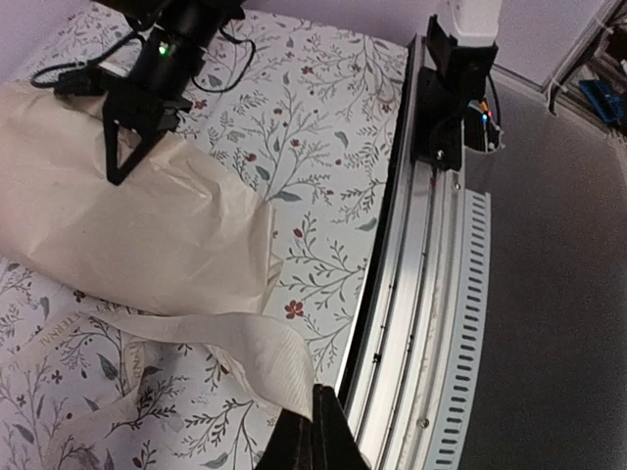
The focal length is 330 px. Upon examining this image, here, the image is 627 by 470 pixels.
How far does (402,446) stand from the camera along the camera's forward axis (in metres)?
0.262

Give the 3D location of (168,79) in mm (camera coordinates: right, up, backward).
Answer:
(-123, 130, -250)

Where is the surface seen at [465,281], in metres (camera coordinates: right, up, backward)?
(0.171, -0.056, -0.338)

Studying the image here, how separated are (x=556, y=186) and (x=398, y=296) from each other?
0.334 meters

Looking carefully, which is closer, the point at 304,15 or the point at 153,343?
the point at 153,343

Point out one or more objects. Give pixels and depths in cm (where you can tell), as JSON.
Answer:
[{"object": "cream-white ribbon", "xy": [250, 343]}, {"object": "cream paper", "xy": [127, 230], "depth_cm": 28.1}]

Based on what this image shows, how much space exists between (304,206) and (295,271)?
0.243 feet

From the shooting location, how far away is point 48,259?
0.839 ft

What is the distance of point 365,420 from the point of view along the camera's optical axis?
27.2 cm

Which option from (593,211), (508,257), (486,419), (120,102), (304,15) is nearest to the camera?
(120,102)

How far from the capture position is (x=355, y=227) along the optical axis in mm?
353

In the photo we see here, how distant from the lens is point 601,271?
1.193 ft

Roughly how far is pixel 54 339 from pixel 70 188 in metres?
0.158

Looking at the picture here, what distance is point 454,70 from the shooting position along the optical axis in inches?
12.44

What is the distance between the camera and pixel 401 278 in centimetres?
33.3

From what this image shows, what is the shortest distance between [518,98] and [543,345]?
1.407 feet

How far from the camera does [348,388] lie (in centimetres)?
28.8

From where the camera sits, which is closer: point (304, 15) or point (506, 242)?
point (506, 242)
